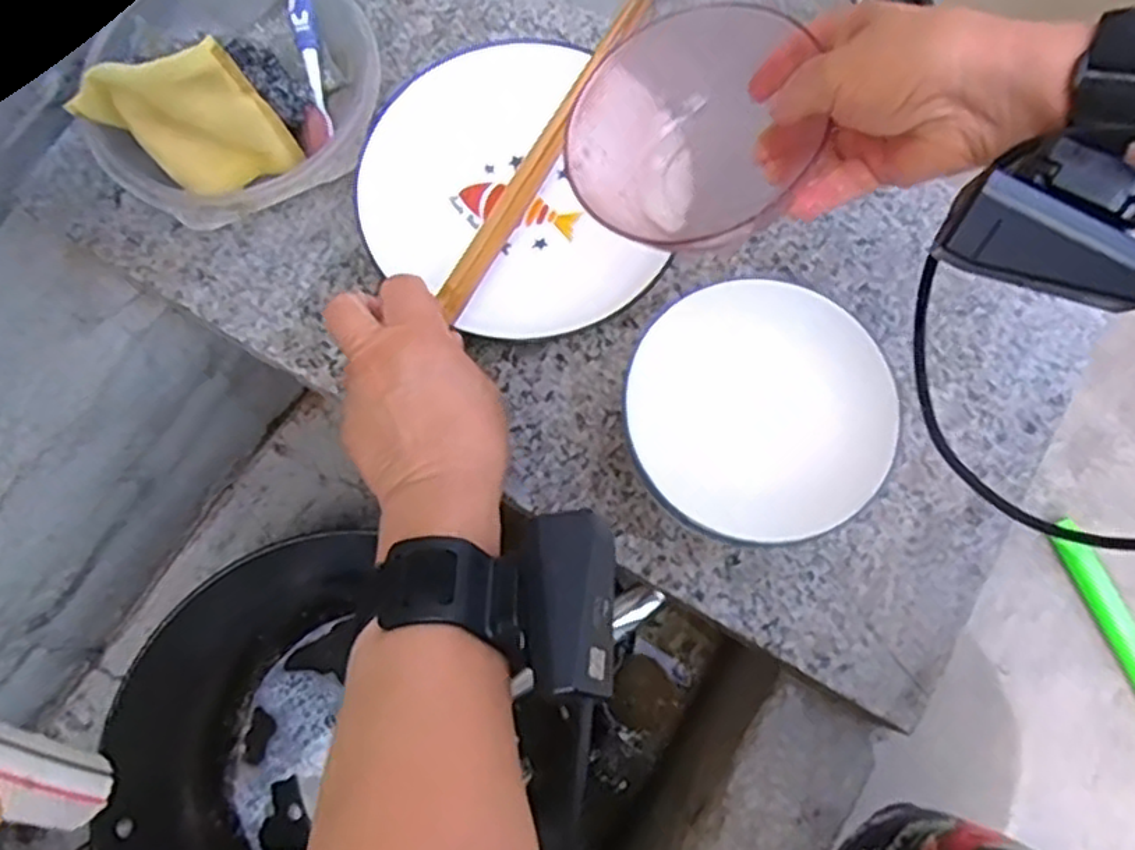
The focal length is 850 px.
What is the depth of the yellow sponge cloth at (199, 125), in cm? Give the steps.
Opposite edges: (110, 62), (279, 175)
Real span ≈ 11.3 cm
Span in pixels = √((279 - 110)² + (175 - 62)²) = 203 px
Distance from the camera = focal length · real span / span in pixels = 850 · 11.3 / 203 = 47.3 cm
